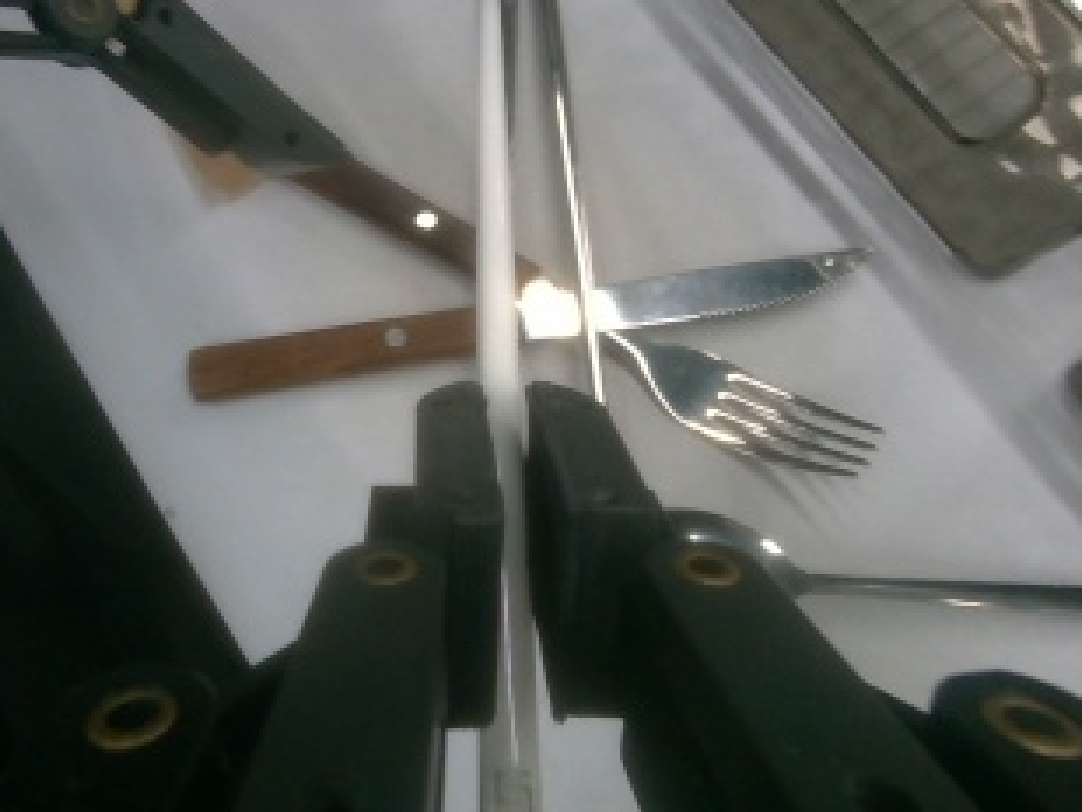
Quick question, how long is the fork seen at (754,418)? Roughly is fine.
7 centimeters.

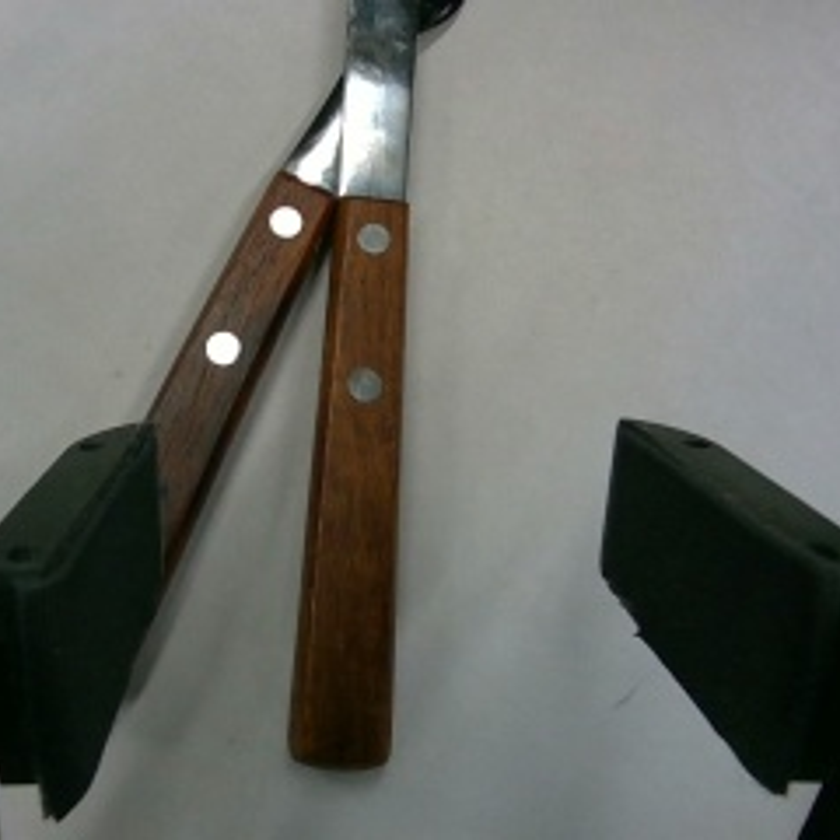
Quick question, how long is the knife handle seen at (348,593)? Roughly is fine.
10 centimeters.

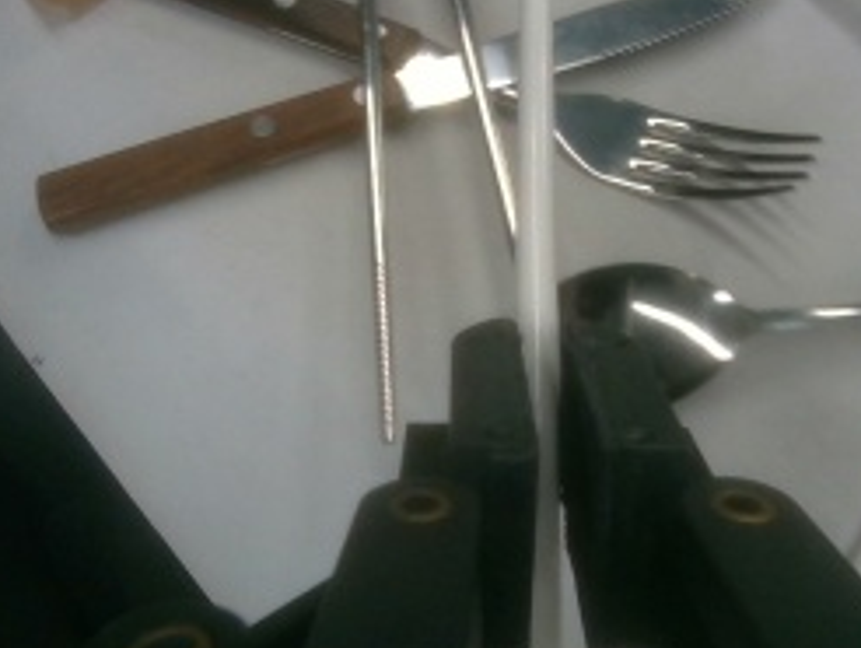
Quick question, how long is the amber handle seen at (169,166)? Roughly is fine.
9 centimeters.

